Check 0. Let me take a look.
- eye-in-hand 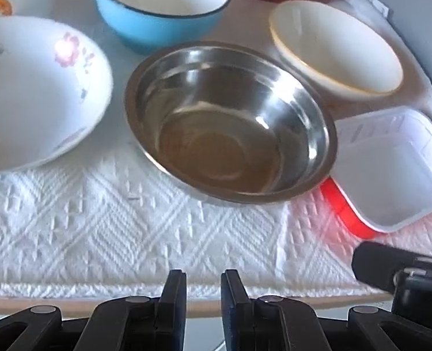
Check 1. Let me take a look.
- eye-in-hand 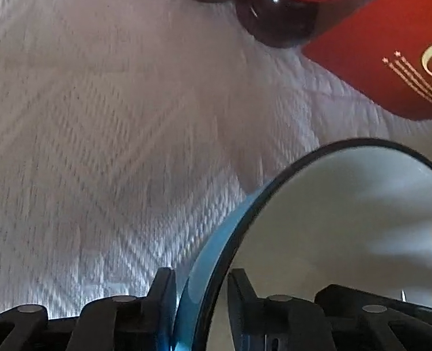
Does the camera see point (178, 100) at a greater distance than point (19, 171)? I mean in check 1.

yes

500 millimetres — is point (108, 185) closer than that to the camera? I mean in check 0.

yes

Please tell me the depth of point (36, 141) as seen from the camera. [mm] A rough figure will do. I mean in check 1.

Point (36, 141) lies at roughly 157 millimetres from the camera.

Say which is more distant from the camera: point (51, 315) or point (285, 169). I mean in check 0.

Checking point (51, 315) against point (285, 169), the farther from the camera turns out to be point (285, 169).

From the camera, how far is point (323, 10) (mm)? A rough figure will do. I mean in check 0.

The distance between the lens and point (323, 10) is 466 millimetres.

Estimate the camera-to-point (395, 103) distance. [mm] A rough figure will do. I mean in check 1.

The distance from the camera to point (395, 103) is 235 millimetres.

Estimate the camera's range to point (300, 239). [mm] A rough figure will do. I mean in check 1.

Relative to the camera, point (300, 239) sits at a depth of 181 millimetres.

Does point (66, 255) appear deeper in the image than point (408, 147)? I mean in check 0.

no

